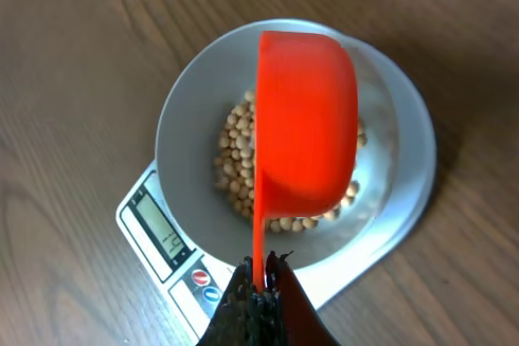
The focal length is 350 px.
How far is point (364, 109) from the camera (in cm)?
16.8
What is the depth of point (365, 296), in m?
0.215
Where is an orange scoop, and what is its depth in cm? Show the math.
Position in the image: (306, 86)
Edge pixels: (256, 160), (353, 163)
Span in pixels = √((353 - 256)² + (163 - 160)²) = 97 px
True span ≈ 2.9 cm
Depth = focal length × true span / span in pixels = 350 × 2.9 / 97 = 10.5 cm
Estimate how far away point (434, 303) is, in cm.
20.1
